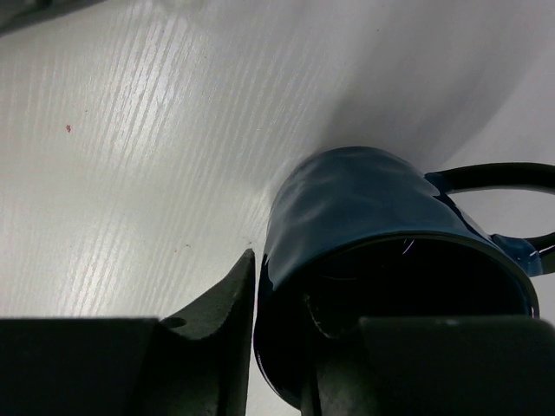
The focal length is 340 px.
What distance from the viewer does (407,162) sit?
16.4 centimetres

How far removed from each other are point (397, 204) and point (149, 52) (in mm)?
122

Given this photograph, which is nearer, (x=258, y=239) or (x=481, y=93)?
(x=481, y=93)

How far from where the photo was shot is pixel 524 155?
165 mm

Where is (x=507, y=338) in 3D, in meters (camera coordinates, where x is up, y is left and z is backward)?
(-0.013, -0.023, -0.033)

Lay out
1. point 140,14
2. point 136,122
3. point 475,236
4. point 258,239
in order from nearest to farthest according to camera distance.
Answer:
point 475,236, point 140,14, point 136,122, point 258,239

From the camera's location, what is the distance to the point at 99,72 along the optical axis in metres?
0.15

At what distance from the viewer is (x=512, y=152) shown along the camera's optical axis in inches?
6.49

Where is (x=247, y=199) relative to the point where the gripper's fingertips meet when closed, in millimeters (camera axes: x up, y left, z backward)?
(25, 13, -30)

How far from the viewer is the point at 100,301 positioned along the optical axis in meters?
0.22

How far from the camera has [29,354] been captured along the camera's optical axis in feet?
0.11

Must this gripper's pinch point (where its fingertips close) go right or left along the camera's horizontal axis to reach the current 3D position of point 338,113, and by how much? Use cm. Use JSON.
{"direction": "right", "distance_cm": 3.1}

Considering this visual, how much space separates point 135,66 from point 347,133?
10.1cm

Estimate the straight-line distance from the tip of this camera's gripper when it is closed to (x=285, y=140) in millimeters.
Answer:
56

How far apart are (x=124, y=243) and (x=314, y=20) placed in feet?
0.50

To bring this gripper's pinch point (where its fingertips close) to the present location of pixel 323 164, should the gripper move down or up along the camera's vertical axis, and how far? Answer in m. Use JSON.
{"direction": "up", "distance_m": 0.041}

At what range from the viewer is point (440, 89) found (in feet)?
0.50

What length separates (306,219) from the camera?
0.11 metres

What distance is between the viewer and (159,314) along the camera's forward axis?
220 mm

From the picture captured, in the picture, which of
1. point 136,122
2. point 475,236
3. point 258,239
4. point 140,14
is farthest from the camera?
point 258,239

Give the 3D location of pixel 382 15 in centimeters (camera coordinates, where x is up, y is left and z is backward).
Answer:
(7.9, -4.4, -13.8)

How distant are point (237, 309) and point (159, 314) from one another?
0.16 m

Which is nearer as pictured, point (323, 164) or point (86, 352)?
point (86, 352)

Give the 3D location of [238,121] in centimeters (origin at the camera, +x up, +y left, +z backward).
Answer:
(4.1, 1.7, -16.0)

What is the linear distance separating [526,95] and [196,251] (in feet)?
0.60

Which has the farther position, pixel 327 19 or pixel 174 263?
pixel 174 263

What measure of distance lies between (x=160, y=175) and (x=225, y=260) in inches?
2.41
